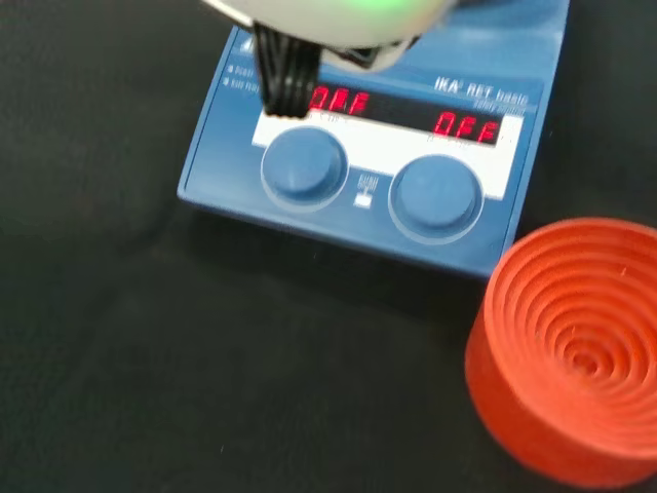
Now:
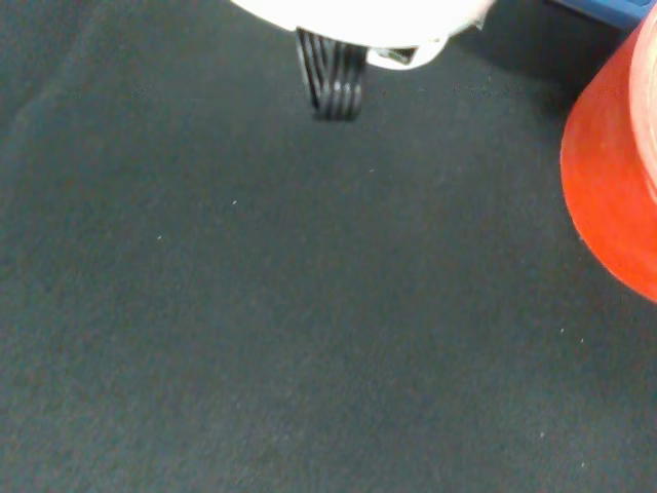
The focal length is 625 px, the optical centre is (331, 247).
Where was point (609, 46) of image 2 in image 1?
[478, 288]
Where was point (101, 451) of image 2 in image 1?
out of view
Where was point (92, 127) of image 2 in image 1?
[99, 404]
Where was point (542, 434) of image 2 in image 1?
out of view
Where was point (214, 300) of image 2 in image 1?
out of view
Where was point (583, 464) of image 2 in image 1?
out of view
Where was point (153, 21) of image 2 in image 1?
[143, 315]
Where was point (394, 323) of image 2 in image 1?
out of view
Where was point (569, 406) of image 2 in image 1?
out of view
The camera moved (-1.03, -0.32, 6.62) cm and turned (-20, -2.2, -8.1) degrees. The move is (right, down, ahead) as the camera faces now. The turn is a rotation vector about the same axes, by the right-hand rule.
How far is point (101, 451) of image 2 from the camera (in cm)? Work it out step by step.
Same point in image 1: out of view, so can't triangulate
Estimated depth ≈ 18.8 cm
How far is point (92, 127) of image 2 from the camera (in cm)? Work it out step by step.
Same point in image 1: (99, 404)
Lens distortion: small
Corrected for the turn = (99, 404) rotated by (20, 2.2, 8.1) degrees = (126, 151)
Shift in x = 126 − 92 = 34 px
Pixels from centre = 126 − 331 = -205 px
Depth = (focal length × move right − pixels from centre × move ahead) ÷ shift = (625 × (-1.03) − (-205) × 6.62) ÷ 34 = (-643.75 − (-1357.1)) ÷ 34 = 713.35 ÷ 34 = 21.0 cm
